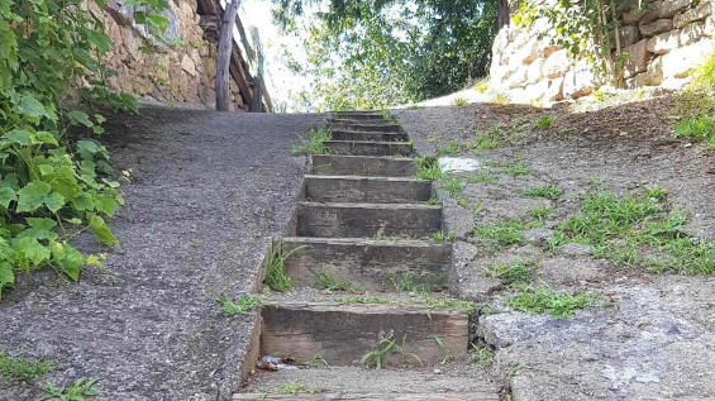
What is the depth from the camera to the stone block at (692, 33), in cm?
394.1
